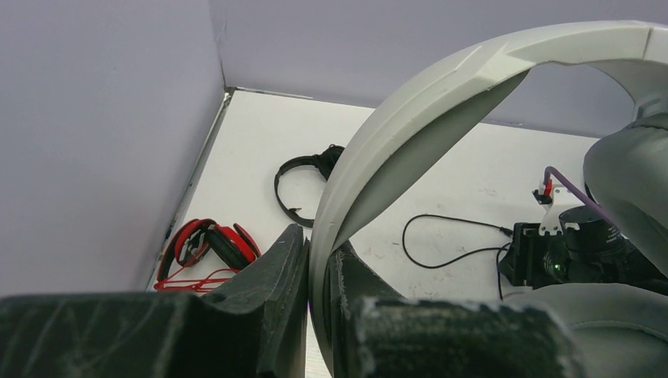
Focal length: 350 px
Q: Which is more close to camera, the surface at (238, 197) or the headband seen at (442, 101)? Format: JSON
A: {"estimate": "headband seen at (442, 101)"}
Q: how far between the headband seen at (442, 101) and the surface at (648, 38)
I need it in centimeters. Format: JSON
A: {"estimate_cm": 5.7}
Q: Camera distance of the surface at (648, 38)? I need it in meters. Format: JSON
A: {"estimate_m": 0.092}
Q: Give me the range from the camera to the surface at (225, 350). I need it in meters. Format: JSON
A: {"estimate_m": 0.046}
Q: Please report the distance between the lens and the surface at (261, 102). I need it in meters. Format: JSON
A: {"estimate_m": 0.826}
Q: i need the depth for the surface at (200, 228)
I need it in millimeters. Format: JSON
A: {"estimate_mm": 549}
